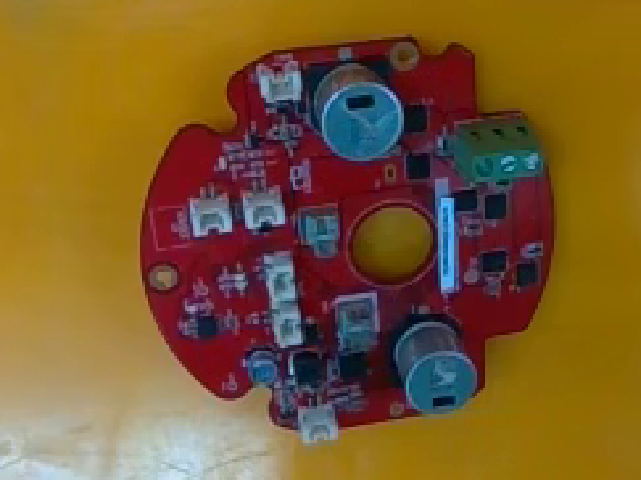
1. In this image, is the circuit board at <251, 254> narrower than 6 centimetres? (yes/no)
no
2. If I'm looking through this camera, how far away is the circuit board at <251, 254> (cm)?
22.4 centimetres
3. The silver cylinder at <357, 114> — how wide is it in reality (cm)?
1.7 centimetres
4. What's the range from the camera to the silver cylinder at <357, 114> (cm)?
19.8 centimetres
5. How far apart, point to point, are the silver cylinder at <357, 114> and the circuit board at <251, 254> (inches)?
1.7 inches
